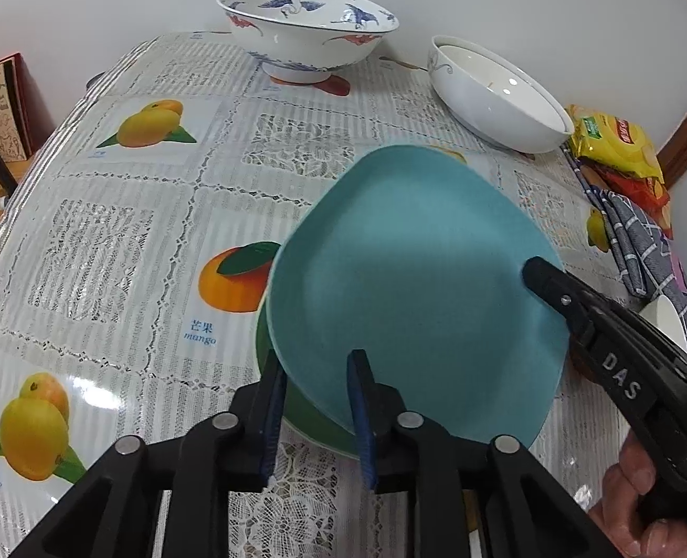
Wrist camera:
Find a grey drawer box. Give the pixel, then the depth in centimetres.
grey drawer box not found
